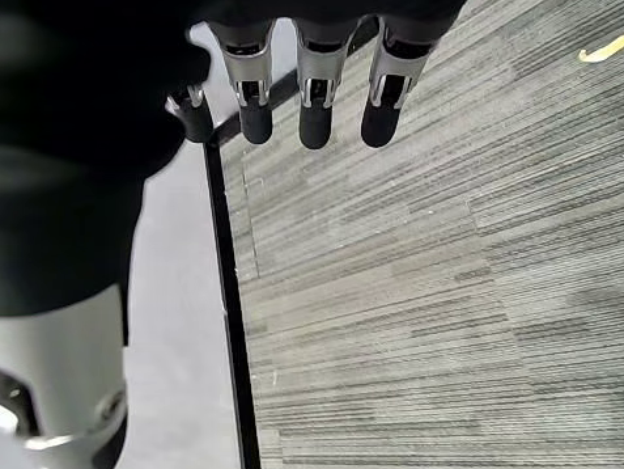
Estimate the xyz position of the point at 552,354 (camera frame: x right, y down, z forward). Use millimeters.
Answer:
(348, 174, 626)

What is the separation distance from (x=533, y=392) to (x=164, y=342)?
0.643 meters

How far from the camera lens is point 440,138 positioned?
2.507ft

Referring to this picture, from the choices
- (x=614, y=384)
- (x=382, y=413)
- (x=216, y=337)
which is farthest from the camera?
(x=216, y=337)

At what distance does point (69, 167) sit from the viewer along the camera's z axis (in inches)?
2.15

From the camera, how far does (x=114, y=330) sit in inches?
3.08

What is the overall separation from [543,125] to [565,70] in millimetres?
87

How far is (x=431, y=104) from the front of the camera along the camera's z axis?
2.571 feet

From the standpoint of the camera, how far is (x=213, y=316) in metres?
0.916

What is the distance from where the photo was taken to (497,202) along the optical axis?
69.4cm

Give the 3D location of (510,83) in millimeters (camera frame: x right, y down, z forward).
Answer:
(324, -248, 705)

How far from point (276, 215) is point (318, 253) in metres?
0.155

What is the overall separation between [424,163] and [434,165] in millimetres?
21

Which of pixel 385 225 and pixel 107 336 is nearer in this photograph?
pixel 107 336

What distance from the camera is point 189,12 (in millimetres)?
59

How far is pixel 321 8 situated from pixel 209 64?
2.7 centimetres

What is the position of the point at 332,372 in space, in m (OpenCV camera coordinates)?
(0.041, 0.279, 0.835)

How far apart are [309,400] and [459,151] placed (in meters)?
0.569

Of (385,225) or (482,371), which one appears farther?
(385,225)

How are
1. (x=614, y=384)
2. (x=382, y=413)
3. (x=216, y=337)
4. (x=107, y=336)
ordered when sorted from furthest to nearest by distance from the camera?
1. (x=216, y=337)
2. (x=382, y=413)
3. (x=614, y=384)
4. (x=107, y=336)

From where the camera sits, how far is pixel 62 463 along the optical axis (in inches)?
3.28

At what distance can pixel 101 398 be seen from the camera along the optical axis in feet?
0.264

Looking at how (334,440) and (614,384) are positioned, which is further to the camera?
(334,440)
